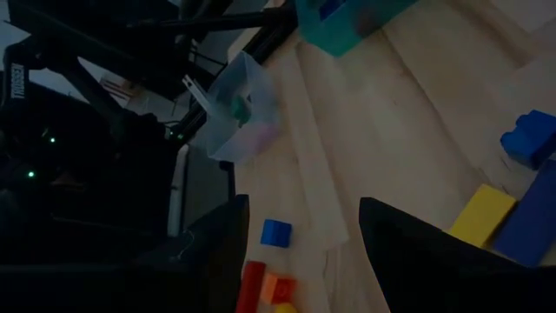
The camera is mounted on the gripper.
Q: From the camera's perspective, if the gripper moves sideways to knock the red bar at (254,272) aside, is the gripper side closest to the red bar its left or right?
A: left
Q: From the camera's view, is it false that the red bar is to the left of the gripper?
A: no
